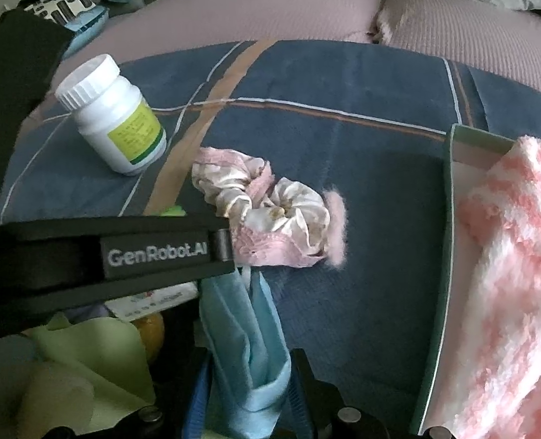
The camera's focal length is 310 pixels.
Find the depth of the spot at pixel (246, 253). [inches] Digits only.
5.6

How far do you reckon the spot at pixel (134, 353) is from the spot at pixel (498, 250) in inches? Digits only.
7.2

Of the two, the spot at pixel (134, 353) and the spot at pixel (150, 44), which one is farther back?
spot at pixel (150, 44)

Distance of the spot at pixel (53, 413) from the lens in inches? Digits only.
2.5

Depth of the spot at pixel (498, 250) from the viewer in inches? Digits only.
4.5

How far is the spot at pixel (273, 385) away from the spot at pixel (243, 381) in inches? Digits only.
0.4

